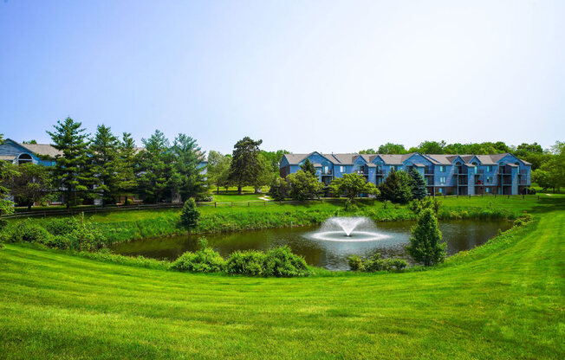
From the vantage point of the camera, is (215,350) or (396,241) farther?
(396,241)

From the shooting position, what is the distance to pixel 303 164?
63.4 meters

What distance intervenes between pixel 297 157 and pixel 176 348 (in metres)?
65.1

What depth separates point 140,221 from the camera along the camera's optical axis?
38219 millimetres

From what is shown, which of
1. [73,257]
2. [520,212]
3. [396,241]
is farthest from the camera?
[520,212]

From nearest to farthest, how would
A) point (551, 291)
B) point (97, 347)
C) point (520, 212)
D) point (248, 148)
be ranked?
point (97, 347) < point (551, 291) < point (520, 212) < point (248, 148)

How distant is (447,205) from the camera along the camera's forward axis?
2229 inches

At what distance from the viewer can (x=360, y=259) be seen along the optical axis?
73.4 feet

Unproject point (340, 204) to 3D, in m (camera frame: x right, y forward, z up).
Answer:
(11.36, 58.34, -4.80)

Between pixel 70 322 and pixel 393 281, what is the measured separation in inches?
491

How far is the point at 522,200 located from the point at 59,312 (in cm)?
7237

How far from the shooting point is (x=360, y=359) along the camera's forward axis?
624cm

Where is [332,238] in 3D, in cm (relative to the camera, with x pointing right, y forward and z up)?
(559, 3369, -656)

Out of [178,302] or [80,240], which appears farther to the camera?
[80,240]

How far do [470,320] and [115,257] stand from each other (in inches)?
819

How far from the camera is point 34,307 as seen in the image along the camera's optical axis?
330 inches

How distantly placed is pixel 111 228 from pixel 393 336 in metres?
35.9

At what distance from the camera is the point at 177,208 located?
44562mm

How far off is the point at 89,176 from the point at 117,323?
127ft

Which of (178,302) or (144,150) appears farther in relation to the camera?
(144,150)

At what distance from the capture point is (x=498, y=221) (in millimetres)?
45500

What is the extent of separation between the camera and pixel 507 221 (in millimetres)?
45938

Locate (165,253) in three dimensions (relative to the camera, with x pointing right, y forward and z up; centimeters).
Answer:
(-1102, 2817, -695)
